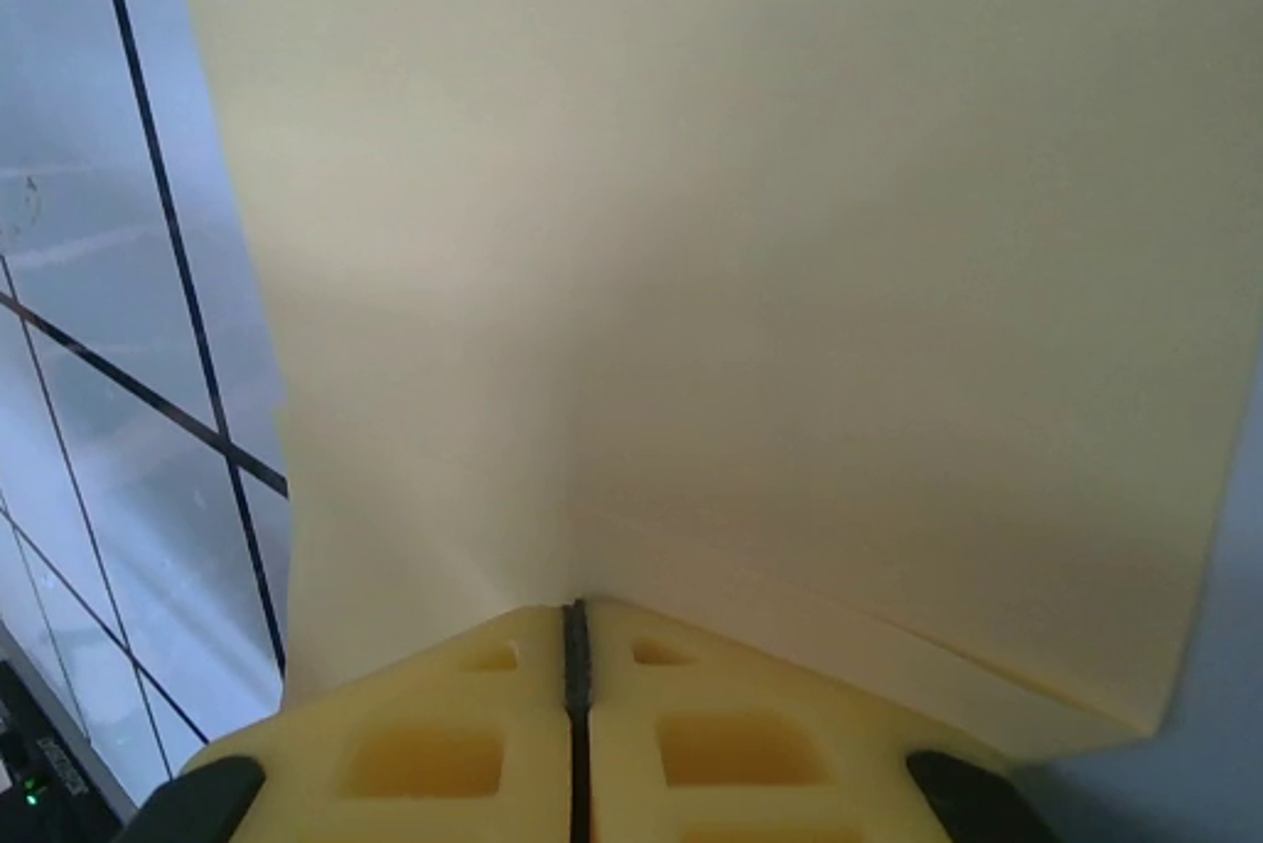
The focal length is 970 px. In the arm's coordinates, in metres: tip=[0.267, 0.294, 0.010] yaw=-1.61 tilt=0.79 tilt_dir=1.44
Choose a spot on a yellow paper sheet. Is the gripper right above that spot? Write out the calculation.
Yellow paper sheet: at (767, 106)
Where the gripper would land: (595, 645)
Error right in the image: about 0.017 m
Error up in the image: about 0.055 m
Image right, in the arm's axes = (cos(yaw), sin(yaw)) = (cos(-1.61), sin(-1.61)) = (-0.039, -0.999)
Image up, in the arm's axes = (-sin(yaw), cos(yaw)) = (0.999, -0.039)
Move = error right * image right + error up * image up = 0.017 * (-0.039, -0.999) + 0.055 * (0.999, -0.039) = (0.054, -0.019) m
New position = tip + move = (0.267, 0.294) + (0.054, -0.019) = (0.321, 0.275) m
Distance to move = sqrt(0.054^2 + (-0.019)^2) = 0.057 m
Lined up (within 0.02 m)? 0.057 >= 0.02, so no
